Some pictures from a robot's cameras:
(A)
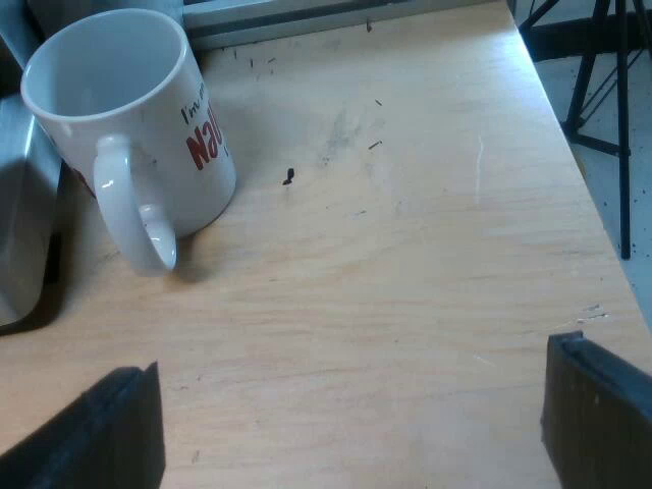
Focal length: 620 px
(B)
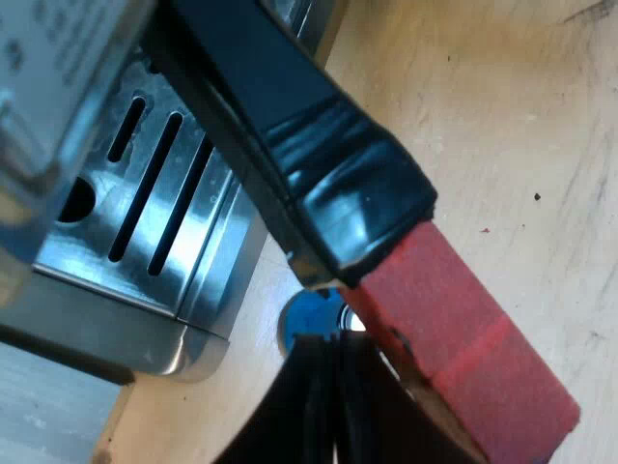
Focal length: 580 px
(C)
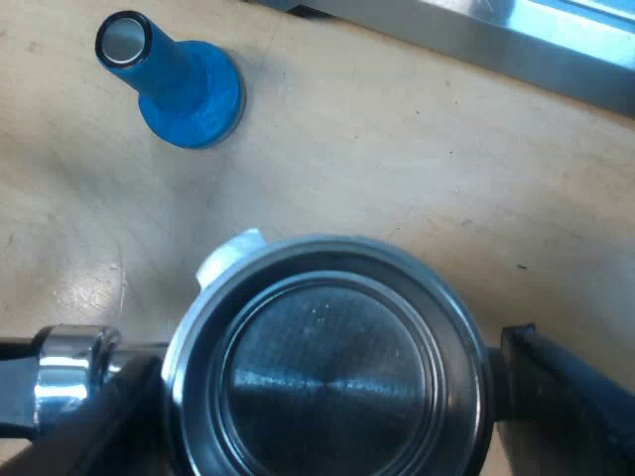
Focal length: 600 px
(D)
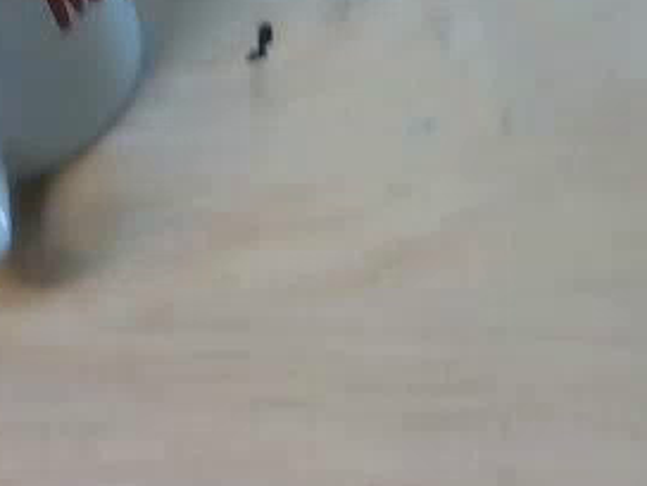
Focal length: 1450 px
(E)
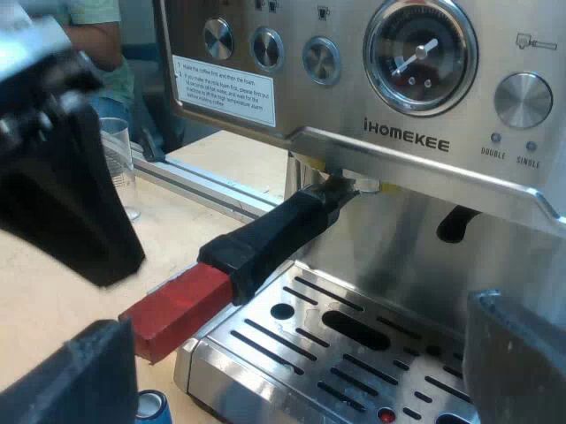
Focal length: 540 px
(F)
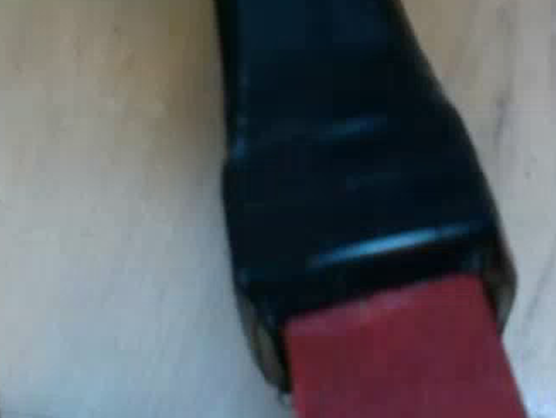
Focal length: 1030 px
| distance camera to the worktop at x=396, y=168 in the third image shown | 274 mm |
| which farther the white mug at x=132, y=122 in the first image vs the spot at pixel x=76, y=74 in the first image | the spot at pixel x=76, y=74 in the first image |
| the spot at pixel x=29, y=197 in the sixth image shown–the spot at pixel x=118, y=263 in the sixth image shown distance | 35 mm |
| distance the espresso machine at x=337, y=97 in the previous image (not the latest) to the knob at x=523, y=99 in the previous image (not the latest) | 78 mm |
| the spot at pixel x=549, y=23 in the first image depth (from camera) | 1426 mm |
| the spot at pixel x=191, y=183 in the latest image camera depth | 294 mm |
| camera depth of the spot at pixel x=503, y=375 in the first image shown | 286 mm |
